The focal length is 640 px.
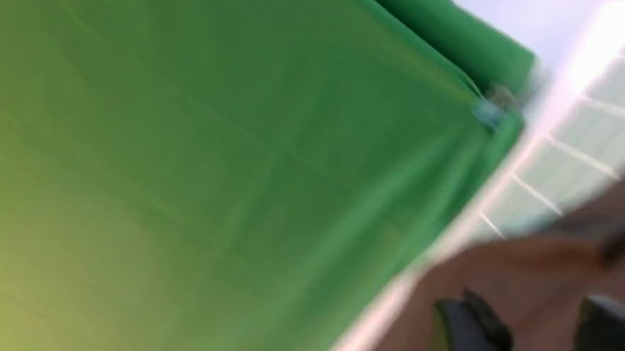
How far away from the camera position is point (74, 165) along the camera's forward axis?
68.1 centimetres

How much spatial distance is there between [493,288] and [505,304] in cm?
2.7

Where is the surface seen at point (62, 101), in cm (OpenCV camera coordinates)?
(-26.2, -7.7, 66.0)

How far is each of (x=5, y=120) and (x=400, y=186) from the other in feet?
1.403

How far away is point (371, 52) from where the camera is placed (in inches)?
26.25

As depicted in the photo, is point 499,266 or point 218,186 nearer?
point 499,266

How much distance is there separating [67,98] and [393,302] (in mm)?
414

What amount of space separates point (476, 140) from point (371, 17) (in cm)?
17.6

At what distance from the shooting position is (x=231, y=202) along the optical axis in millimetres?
708

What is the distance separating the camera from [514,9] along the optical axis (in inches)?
41.08

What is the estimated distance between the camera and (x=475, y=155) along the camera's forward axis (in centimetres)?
70.2

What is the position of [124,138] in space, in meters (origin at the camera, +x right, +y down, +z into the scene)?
(-0.201, -0.039, 0.676)

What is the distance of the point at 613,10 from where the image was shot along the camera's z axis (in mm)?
715

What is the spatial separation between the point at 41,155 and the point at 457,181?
0.452m

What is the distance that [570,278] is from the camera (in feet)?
1.566

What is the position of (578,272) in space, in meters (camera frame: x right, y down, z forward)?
(0.193, 0.071, 0.474)

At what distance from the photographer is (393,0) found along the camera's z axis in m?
0.670

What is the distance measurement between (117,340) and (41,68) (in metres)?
0.325

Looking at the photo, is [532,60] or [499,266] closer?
[499,266]

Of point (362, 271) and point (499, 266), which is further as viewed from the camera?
point (362, 271)

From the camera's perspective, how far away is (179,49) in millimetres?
653
